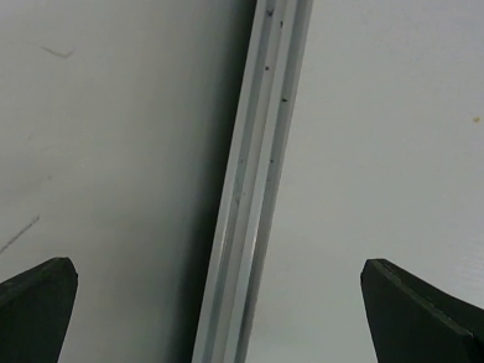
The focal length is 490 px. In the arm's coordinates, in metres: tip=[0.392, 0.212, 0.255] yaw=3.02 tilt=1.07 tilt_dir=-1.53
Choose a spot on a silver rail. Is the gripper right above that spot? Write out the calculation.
Silver rail: pixel (258, 161)
Spot straight below the gripper: (323, 284)
Gap right in the image ~ -0.059 m
Gap up in the image ~ 0.115 m
Image right, in the arm's axes = (cos(yaw), sin(yaw)) = (cos(3.02), sin(3.02)) = (-0.993, 0.121)
Image up, in the arm's axes = (-sin(yaw), cos(yaw)) = (-0.121, -0.993)
Move = gap right * image right + gap up * image up = -0.059 * (-0.993, 0.121) + 0.115 * (-0.121, -0.993) = (0.045, -0.121) m
Target = tip + move = (0.392, 0.212) + (0.045, -0.121) = (0.437, 0.091) m
Distance to move = sqrt(0.045**2 + (-0.121)**2) = 0.129 m
Lined up (within 0.02 m)? 0.129 >= 0.02, so no
